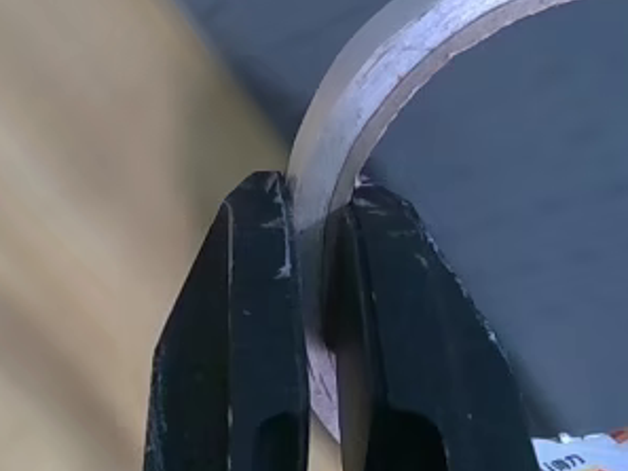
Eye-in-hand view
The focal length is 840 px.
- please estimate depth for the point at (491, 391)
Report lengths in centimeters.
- ~9 cm
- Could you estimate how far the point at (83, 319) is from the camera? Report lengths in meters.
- ~0.24 m
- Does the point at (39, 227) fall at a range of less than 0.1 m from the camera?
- No
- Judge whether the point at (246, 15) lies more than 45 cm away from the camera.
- No
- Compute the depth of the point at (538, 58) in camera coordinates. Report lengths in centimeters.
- ~27 cm
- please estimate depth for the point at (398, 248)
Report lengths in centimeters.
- ~10 cm
